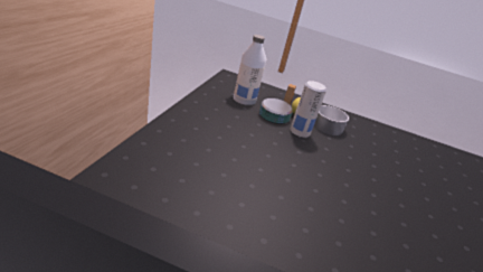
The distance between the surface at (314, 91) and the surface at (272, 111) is 13 cm.
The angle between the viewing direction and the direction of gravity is 59 degrees.
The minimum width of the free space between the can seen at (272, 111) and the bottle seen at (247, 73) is 3 cm.
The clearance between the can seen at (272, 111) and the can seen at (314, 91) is 2 cm.
